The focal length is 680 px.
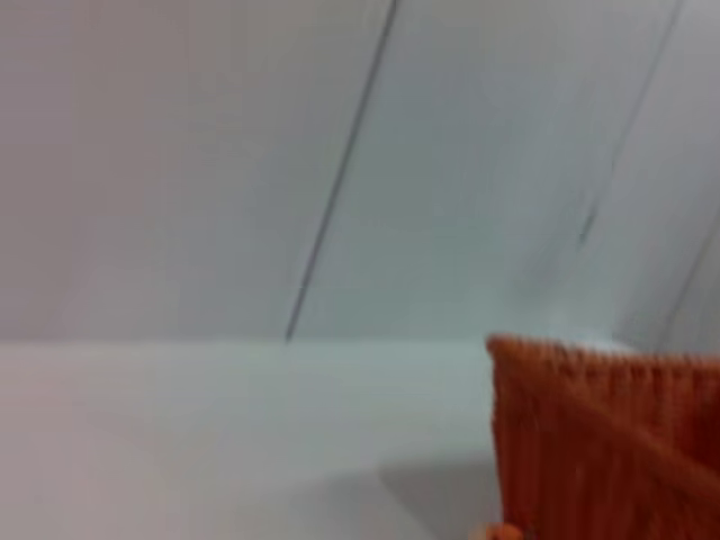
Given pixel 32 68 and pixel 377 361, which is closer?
pixel 32 68

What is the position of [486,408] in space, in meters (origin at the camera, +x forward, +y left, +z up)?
(0.579, -0.113, -0.115)

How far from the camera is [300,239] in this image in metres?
0.529

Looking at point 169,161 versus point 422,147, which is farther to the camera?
point 422,147

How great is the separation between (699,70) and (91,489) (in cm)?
74.6

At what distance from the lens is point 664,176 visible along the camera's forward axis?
81.9 centimetres

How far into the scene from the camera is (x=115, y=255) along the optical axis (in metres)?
0.443

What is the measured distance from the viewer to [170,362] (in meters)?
0.468

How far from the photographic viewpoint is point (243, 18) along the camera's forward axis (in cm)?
42.8

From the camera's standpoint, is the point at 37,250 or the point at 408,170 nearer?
the point at 37,250

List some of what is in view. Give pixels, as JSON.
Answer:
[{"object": "pastry", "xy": [497, 532]}]

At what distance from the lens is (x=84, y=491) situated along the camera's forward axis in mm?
322

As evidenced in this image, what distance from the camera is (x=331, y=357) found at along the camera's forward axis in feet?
1.865

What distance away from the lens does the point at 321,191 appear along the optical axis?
52.1cm

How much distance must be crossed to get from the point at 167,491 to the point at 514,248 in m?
0.461

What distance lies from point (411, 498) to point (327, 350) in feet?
0.642

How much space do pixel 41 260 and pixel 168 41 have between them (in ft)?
0.497

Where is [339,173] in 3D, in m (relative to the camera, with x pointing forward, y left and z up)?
(0.524, 0.010, 0.076)
